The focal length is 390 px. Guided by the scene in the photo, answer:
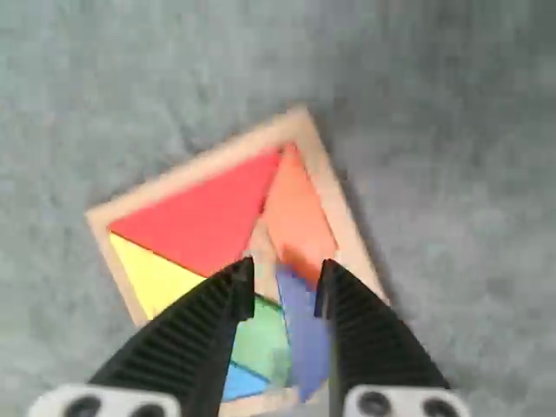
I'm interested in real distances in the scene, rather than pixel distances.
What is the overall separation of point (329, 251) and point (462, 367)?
0.08 metres

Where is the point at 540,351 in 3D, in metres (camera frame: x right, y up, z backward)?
(0.111, -0.061, -0.163)

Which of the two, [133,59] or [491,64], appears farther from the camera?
[133,59]

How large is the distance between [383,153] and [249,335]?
10.4cm

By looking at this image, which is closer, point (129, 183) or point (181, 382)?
point (181, 382)

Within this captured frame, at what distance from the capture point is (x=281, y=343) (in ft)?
0.60

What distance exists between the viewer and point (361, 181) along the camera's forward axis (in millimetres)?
169

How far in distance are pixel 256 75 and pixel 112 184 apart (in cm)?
9.7

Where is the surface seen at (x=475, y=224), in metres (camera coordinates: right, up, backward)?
(0.082, -0.009, -0.160)

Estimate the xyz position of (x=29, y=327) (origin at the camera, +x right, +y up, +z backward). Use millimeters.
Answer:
(-152, -77, -247)

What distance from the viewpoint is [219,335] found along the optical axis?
94 millimetres

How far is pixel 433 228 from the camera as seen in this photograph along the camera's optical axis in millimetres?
165

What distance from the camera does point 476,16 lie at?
14.4cm

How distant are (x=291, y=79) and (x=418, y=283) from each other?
104 mm

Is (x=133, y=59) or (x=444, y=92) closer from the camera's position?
(x=444, y=92)

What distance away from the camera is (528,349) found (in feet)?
0.54

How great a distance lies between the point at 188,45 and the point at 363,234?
11.6 centimetres

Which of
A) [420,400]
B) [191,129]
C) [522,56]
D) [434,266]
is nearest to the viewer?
[420,400]

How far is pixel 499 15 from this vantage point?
0.14 metres

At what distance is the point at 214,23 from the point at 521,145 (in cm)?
13.5

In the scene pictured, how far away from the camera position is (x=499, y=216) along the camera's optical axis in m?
0.16

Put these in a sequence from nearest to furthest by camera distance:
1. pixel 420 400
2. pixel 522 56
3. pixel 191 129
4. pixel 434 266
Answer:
pixel 420 400 < pixel 522 56 < pixel 434 266 < pixel 191 129

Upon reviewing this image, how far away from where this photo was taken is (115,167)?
0.676 feet
